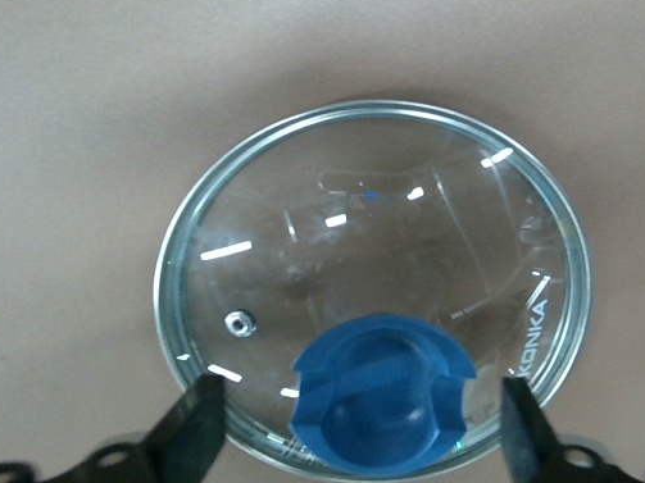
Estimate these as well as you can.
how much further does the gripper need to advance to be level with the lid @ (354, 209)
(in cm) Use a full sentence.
The lid @ (354, 209) lies ahead of the gripper tips, along the gripper axis, by 2.9 cm.

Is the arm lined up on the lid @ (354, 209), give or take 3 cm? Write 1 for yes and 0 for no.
0

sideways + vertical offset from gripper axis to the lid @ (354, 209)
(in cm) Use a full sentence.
The in-plane displacement from the gripper axis to the lid @ (354, 209) amounts to 0.6 cm left and 5.7 cm up.

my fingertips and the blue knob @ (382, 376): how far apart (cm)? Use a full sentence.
Right now, the blue knob @ (382, 376) is 1.8 cm from the gripper tips.

